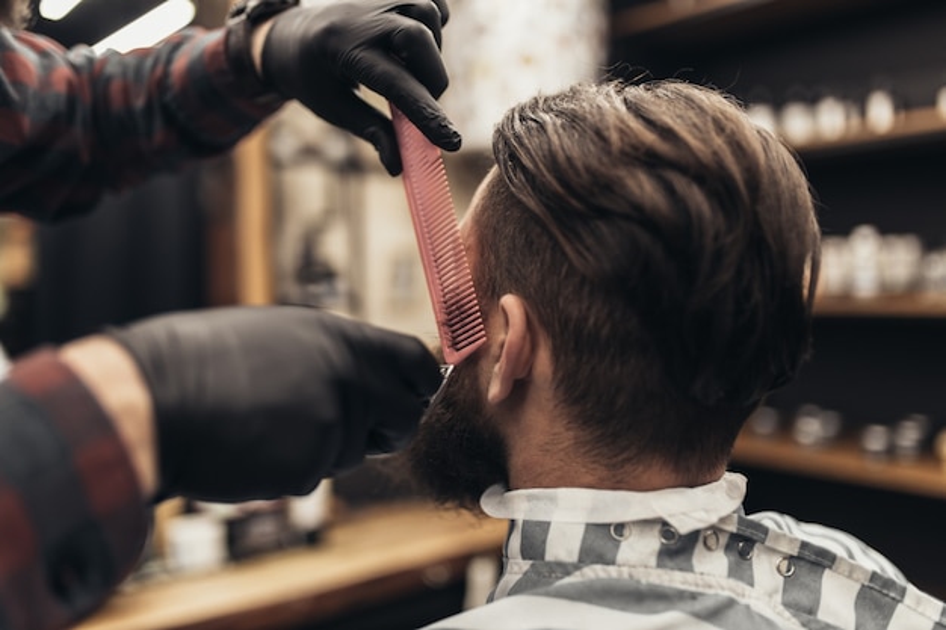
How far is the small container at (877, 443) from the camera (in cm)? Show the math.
Endpoints: (876, 423), (876, 457)
Real size ≈ 12.0 cm
Apparent size = 457 − 423 = 34 px
Focal length ≈ 860 px
Distance from the camera = focal length × real size / apparent size = 860 × 12.0 / 34 = 303.5 cm
